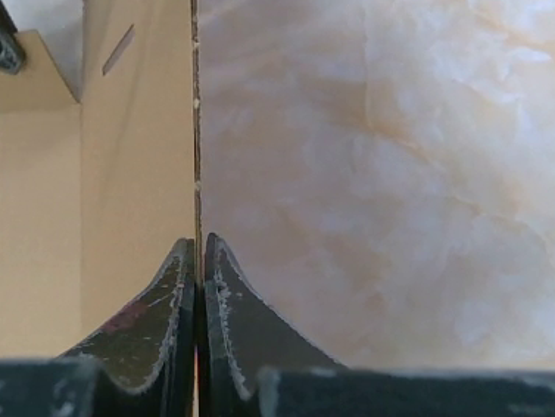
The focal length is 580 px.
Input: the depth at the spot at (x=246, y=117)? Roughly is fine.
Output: approx. 32 centimeters
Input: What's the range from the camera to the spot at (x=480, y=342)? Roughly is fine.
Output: approx. 30 centimeters
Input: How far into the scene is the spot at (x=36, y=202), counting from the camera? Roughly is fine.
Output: approx. 32 centimeters
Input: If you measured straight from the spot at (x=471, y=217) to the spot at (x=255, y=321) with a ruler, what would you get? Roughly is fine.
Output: approx. 23 centimeters
